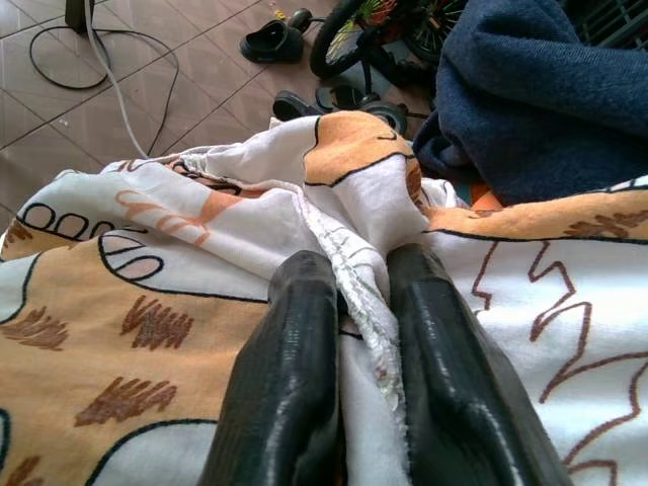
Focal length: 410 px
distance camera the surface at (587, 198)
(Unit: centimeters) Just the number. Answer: 8.9
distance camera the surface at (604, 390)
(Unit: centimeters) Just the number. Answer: 7.6
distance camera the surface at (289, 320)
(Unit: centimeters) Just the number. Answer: 6.3
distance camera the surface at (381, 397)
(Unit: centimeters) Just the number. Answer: 6.5
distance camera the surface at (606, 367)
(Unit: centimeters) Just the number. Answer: 7.7
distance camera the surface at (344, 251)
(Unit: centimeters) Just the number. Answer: 8.3
